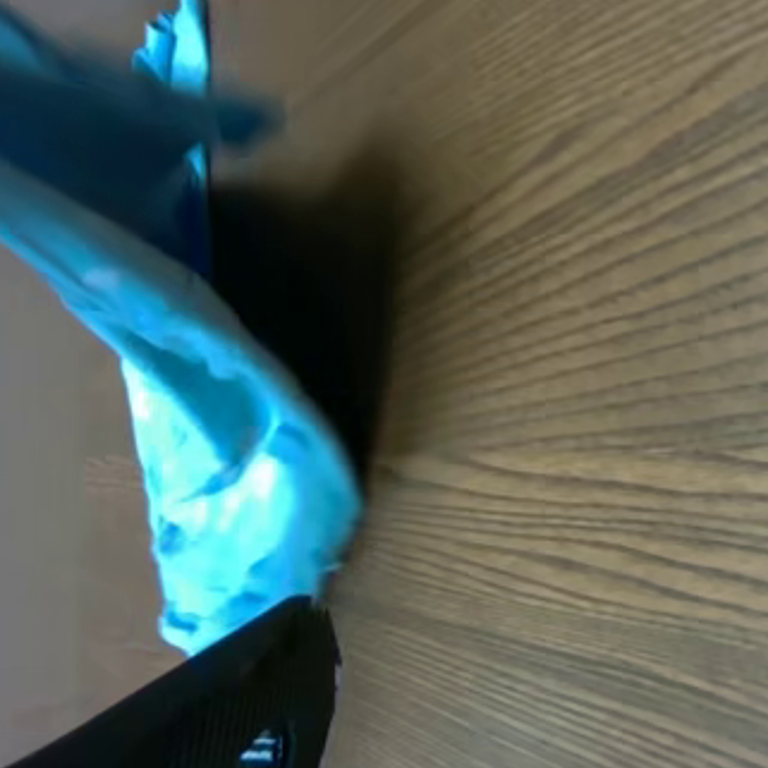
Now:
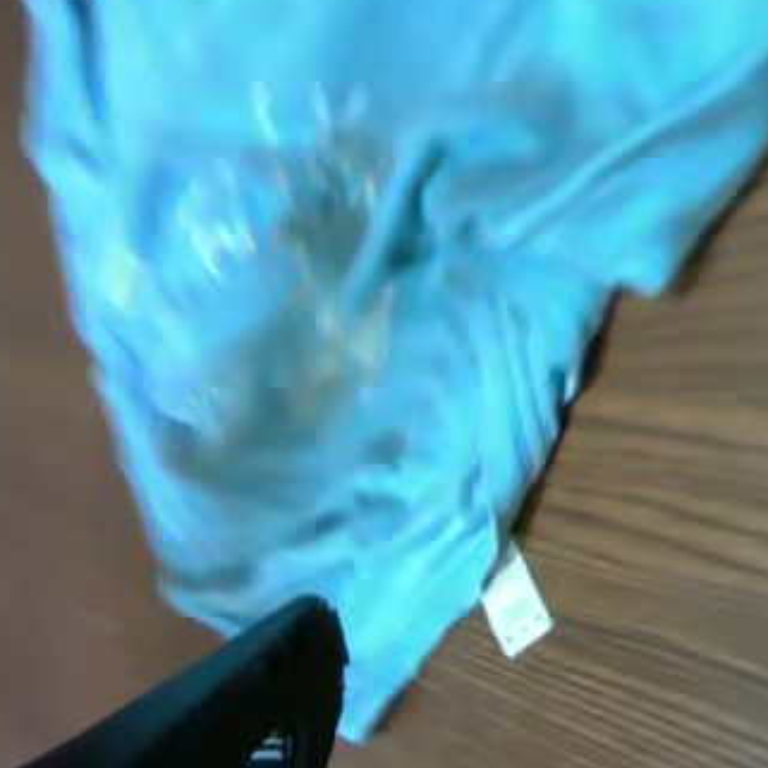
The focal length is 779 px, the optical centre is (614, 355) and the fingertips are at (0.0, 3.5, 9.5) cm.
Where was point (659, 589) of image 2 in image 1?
[624, 620]
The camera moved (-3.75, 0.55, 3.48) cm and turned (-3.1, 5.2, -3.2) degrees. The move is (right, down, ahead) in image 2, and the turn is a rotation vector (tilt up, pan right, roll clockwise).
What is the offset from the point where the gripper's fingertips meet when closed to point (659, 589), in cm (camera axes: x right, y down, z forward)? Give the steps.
In image 1: (624, 620)
Lens distortion: small
Corrected for the turn = (624, 620) rotated by (3.1, -5.2, 3.2) degrees = (540, 573)
Parallax in x = 540 − 659 = -119 px
Pixels from centre = 540 − 614 = -74 px
Depth = (focal length × move right − pixels from centre × move ahead) / parallax = (779 × (-3.75) − (-74) × 3.48) / (-119) = (-2921.25 − (-257.52)) / (-119) = -2663.73 / (-119) = 22.4 cm
Right of the camera = (x − centre x) × depth / focal length = (659 − 614) × 22.4 / 779 = 1.3 cm
Down from the camera = (y − centre y) × depth / focal length = (589 − 355) × 22.4 / 779 = 6.7 cm
Offset = (right, down, depth) − fingertips = (1.3, 6.7, 22.4) − (0.0, 3.5, 9.5) = (1.3, 3.2, 12.9) cm
Would closing now pinch that exact spot? no
